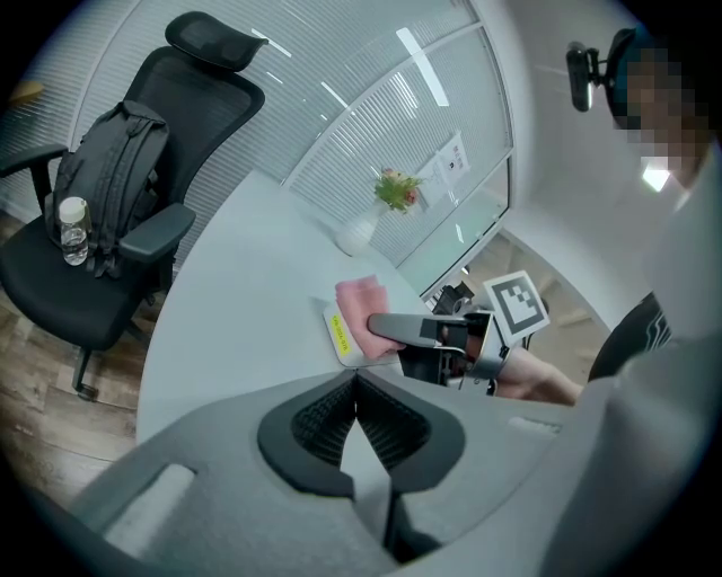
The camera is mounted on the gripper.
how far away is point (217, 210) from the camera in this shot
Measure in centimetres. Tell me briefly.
The camera sees point (217, 210) at a depth of 60.9 centimetres.
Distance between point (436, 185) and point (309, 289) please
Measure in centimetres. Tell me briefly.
Going straight from point (436, 185) to point (309, 289) covers 126.6 centimetres.
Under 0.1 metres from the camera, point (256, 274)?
No
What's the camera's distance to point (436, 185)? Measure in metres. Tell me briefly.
Looking through the camera, point (436, 185) is about 1.069 metres away.
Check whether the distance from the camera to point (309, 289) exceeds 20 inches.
No
